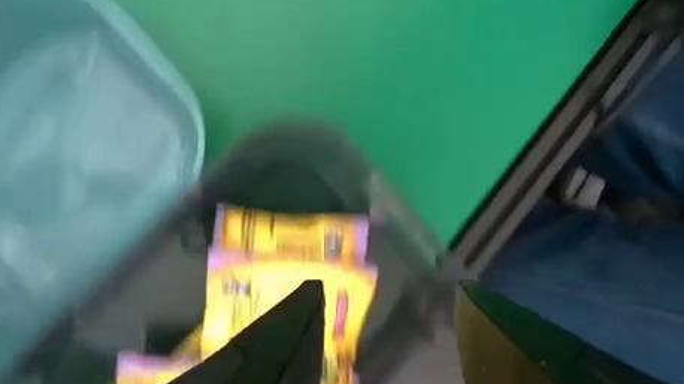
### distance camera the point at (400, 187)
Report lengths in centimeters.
25.4 cm

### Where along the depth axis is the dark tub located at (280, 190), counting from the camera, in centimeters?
23.9 cm

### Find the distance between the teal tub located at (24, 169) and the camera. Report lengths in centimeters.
22.0 cm

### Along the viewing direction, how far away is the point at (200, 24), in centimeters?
23.0 cm

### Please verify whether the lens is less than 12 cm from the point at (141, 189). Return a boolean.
false

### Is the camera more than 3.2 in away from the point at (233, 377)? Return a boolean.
false

